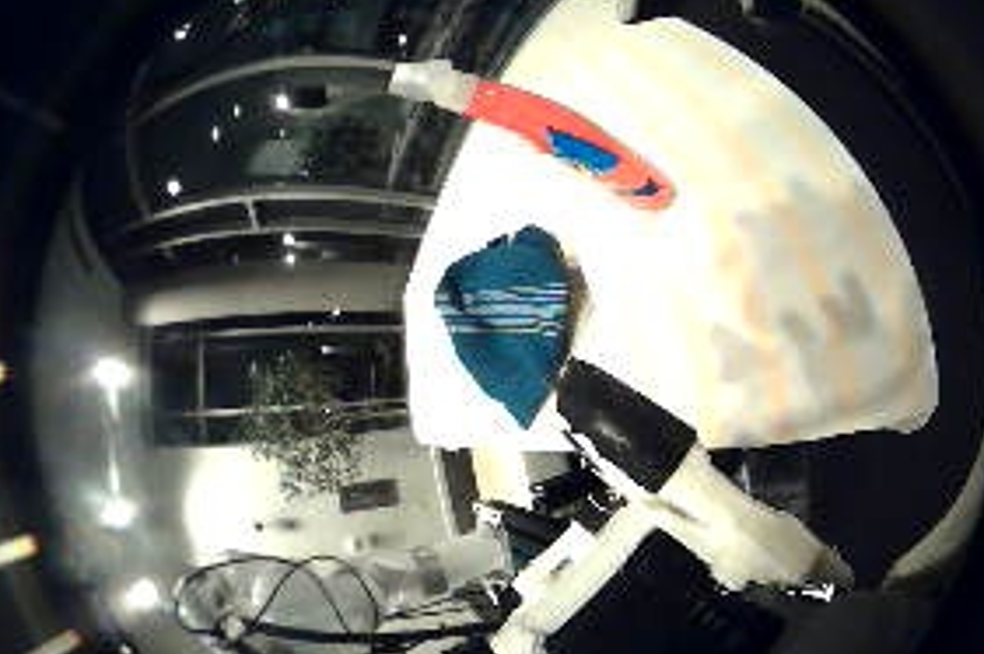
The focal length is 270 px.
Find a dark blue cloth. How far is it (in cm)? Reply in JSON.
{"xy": [502, 299], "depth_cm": 36.1}
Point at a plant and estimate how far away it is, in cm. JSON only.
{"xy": [299, 424], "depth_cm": 176.2}
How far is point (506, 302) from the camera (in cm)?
36.1
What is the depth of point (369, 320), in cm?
311.2
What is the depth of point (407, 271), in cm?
269.9
